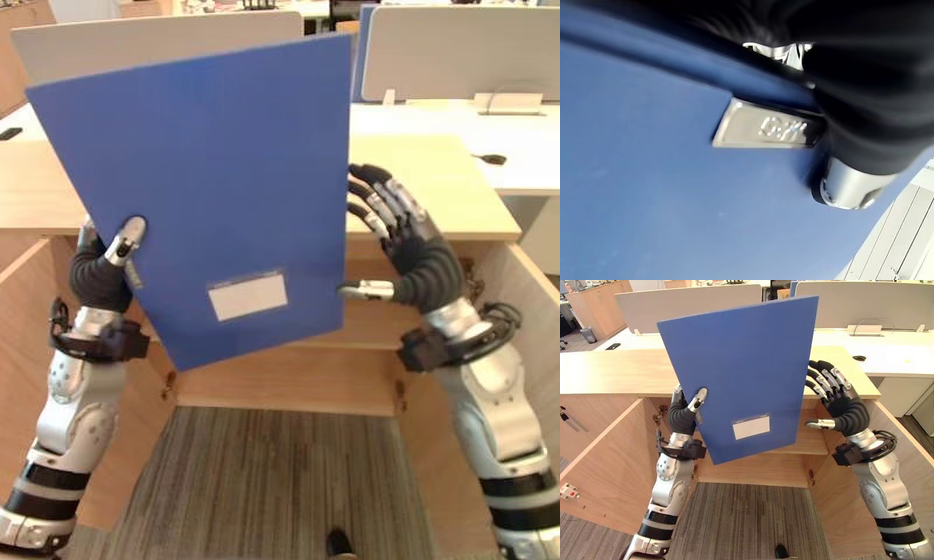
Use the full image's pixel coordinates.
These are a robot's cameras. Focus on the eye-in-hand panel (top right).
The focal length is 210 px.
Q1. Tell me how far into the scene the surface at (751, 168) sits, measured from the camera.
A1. 3.0 inches

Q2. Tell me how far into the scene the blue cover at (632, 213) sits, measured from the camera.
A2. 2.6 inches

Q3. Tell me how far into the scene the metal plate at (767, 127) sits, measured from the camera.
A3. 2.8 inches

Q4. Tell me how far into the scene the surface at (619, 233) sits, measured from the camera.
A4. 2.6 inches

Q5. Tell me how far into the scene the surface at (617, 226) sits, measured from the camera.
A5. 2.6 inches

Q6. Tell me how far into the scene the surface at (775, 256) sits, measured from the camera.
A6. 4.4 inches

